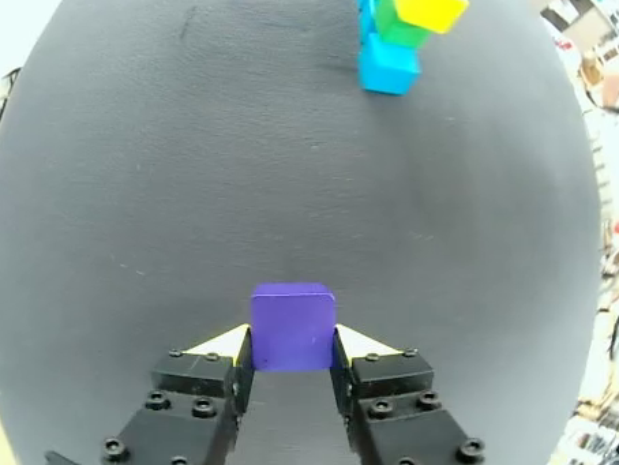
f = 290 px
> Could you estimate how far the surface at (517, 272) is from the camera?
19.3 centimeters
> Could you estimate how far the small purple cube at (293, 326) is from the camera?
10.2 centimeters
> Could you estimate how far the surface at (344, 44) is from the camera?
18.3 centimeters
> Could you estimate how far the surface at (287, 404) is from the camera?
15.8 centimeters
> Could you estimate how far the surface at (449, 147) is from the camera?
18.9 centimeters
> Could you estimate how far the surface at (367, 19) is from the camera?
16.6 centimeters
